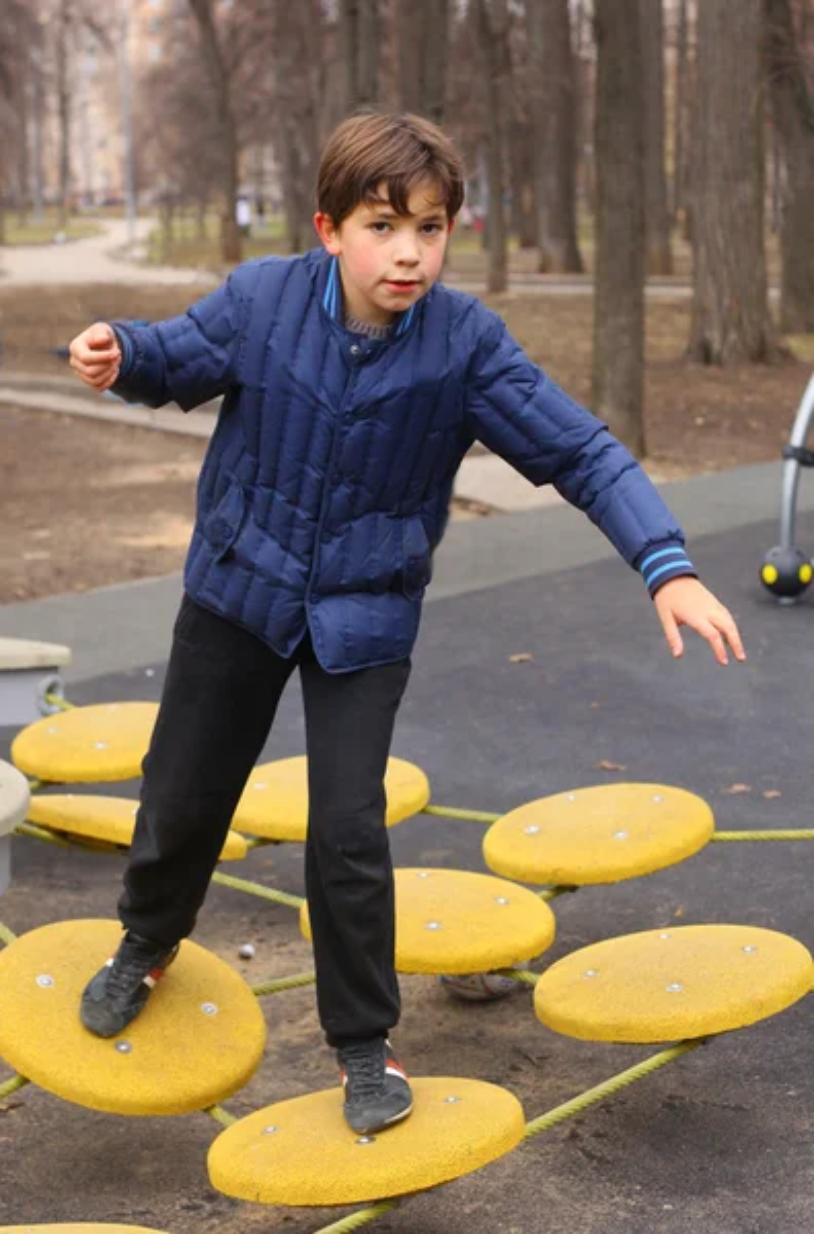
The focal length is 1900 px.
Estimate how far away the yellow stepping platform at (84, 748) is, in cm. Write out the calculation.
Edge pixels: (11, 744), (150, 739)
Physical span ≈ 36.1 cm
Span in the image = √((150 − 11)² + (744 − 739)²) = 139 px
Distance = focal length × physical span ÷ span in the image = 1900 × 36.1 ÷ 139 = 493.5 cm
